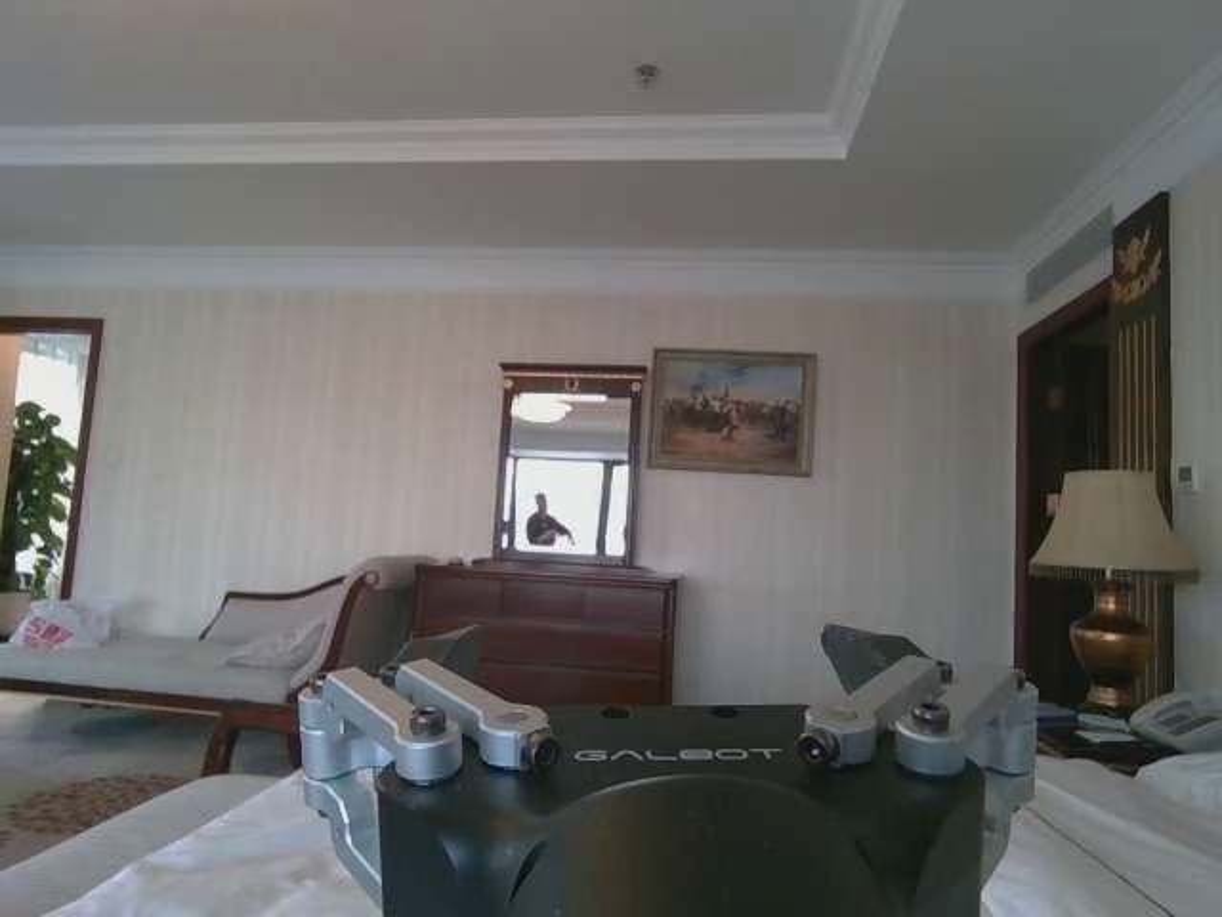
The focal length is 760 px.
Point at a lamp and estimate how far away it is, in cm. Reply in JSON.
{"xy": [1116, 574], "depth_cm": 220.3}
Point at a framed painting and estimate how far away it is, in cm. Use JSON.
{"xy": [730, 409], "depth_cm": 374.9}
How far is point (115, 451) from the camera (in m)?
4.097
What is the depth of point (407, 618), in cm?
359.0
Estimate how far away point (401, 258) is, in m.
4.001
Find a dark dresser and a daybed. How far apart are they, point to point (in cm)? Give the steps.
Dark dresser: pixel (545, 631), depth ≈ 327.4 cm
Daybed: pixel (184, 658), depth ≈ 333.5 cm
Offset in the image plane ≈ 162.4 cm
Depth offset = 333.5 - 327.4 = 6.1 cm
Distance = √(offset in the image plane² + depth offset²) = √(162.4² + 6.1²) = 162.5 cm
